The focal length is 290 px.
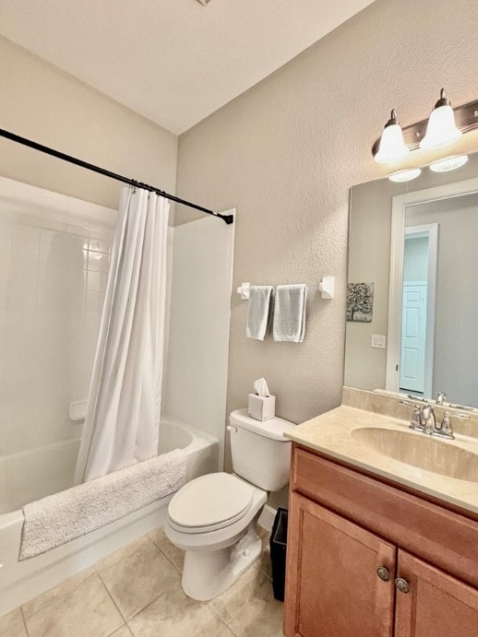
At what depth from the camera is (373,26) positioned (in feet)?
4.58

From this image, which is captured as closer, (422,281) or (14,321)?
(422,281)

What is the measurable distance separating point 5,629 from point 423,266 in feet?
7.45

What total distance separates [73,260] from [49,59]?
1.23 m

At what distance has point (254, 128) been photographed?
190 centimetres

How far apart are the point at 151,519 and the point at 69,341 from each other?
1.22 metres

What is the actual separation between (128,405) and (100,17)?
209 cm

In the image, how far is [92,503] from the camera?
4.62ft

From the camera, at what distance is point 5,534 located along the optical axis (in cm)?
116

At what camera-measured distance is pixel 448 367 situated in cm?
123

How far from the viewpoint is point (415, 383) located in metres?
1.30

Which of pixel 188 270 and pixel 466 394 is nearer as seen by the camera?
pixel 466 394

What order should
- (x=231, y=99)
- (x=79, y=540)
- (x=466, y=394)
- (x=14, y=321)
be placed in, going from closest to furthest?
(x=466, y=394) < (x=79, y=540) < (x=14, y=321) < (x=231, y=99)

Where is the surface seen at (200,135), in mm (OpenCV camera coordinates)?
(-308, -1465, 2266)

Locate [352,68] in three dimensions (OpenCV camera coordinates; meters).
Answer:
(0.58, -1.28, 1.47)

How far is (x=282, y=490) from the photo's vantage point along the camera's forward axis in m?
1.72

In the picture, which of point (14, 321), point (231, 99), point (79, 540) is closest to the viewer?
point (79, 540)

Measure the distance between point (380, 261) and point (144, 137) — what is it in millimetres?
2033

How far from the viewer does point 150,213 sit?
65.5 inches

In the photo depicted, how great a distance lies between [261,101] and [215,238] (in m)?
0.92

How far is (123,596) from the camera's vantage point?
1.31 m

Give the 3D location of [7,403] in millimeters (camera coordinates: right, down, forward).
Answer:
(-1371, 500, 1697)

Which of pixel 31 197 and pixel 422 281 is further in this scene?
pixel 31 197
